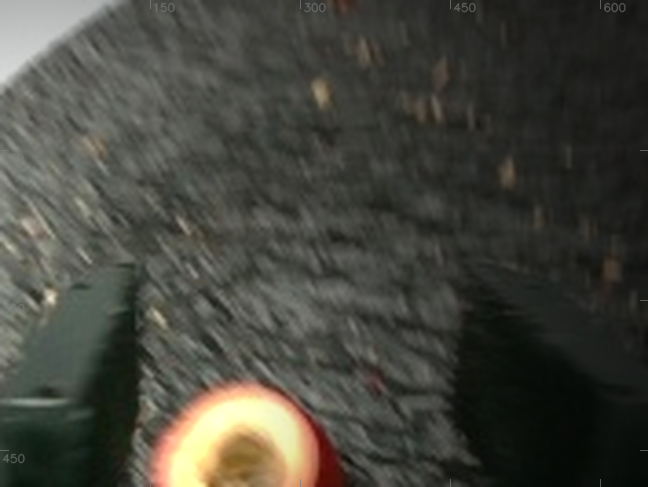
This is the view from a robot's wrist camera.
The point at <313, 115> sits 7.5 inches from the camera.
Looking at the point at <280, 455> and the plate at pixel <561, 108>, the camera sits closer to the point at <280, 455>.
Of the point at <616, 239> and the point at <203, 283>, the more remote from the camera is the point at <203, 283>.
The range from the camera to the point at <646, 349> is 5.1 inches.
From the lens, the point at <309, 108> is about 7.5 inches away.
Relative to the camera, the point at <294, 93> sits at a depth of 7.7 inches.
